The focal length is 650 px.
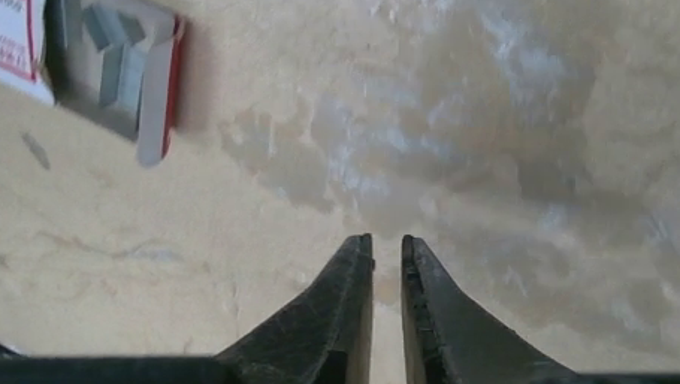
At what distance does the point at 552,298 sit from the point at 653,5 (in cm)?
8.1

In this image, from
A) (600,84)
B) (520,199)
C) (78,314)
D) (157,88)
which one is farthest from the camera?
(78,314)

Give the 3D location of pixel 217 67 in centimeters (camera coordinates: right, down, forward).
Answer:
(-3.2, -3.2, 17.1)

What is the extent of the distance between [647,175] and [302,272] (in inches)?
4.20

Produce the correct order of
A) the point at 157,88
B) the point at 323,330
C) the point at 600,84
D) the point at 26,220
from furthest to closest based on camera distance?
the point at 26,220
the point at 157,88
the point at 600,84
the point at 323,330

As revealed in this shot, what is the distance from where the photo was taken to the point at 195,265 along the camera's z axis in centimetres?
22.4

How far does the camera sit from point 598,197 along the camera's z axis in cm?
14.6

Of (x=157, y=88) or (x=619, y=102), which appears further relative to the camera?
(x=157, y=88)

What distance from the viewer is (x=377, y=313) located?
199 mm

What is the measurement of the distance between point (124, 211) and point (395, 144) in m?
0.11

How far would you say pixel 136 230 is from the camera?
22.7 cm

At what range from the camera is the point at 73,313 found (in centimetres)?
27.6

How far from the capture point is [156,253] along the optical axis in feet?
0.75

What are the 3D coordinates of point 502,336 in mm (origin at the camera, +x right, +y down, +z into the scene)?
(22, 20, 88)

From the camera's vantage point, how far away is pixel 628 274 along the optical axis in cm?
15.4

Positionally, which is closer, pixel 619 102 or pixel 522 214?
pixel 619 102

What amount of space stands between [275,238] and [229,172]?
0.081 feet

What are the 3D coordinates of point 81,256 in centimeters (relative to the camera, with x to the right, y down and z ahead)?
(-9.6, 2.4, 25.0)

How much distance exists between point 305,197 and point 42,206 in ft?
0.37

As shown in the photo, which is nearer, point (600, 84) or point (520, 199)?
point (600, 84)

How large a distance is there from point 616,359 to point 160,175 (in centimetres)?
14.3

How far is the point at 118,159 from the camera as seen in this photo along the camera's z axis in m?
0.21

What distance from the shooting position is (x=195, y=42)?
170 mm
